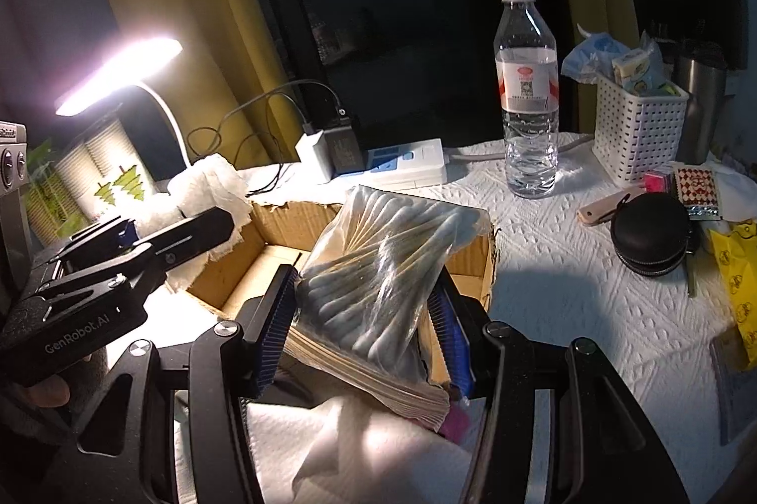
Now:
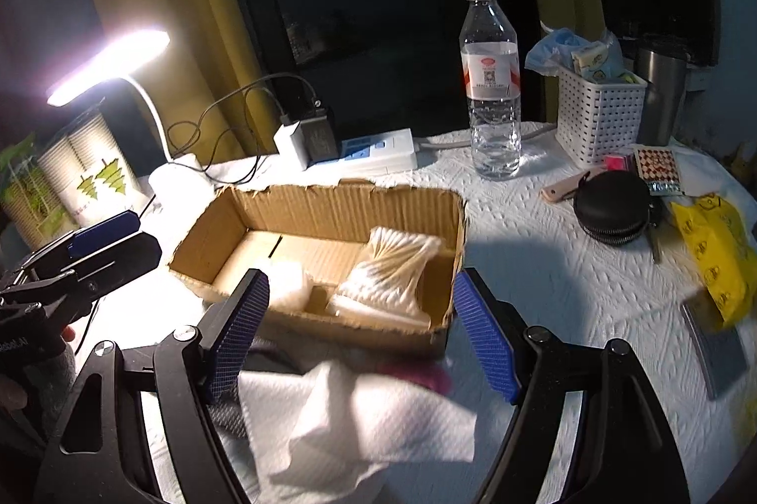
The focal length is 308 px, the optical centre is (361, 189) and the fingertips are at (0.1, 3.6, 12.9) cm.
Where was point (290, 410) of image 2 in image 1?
[298, 444]
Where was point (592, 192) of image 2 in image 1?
[631, 218]
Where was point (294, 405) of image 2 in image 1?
[303, 439]
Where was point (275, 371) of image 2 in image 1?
[287, 404]
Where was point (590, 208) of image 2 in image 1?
[628, 236]
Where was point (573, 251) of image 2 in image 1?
[608, 281]
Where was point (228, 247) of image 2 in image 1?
[246, 261]
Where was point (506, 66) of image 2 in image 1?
[544, 76]
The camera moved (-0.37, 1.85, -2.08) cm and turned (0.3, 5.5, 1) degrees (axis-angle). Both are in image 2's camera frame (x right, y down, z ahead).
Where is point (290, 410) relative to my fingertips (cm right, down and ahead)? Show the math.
Match in image 1: (298, 444)
Lens distortion: too large to triangulate
Estimated depth ~ 14.9 cm
Right of the camera ~ -4.4 cm
Down from the camera ~ 13.6 cm
Offset = (right, down, depth) - fingertips = (-4.4, 13.6, 14.9) - (0.1, 3.6, 12.9) = (-4.5, 10.0, 2.0) cm
Would closing now pinch that exact spot? no
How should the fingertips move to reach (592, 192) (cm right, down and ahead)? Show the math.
Match in image 1: (631, 218)
Lens distortion: too large to triangulate
Estimated depth ~ 23.1 cm
Right of the camera ~ 22.0 cm
Down from the camera ~ 0.4 cm
Offset = (right, down, depth) - fingertips = (22.0, 0.4, 23.1) - (0.1, 3.6, 12.9) = (21.9, -3.2, 10.2) cm
Would closing now pinch that exact spot? no
